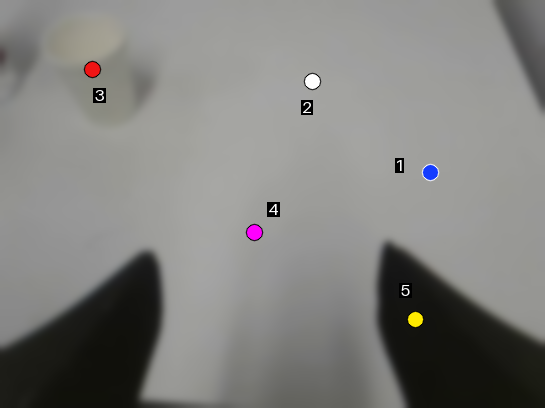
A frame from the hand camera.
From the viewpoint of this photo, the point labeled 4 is 37.0 cm away.
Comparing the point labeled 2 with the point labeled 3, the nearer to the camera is the point labeled 3.
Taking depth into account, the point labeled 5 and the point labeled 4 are 27.8 cm apart.
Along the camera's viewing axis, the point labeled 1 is 41.6 cm out.
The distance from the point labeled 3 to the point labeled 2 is 23.5 cm.
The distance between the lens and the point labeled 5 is 9.6 cm.
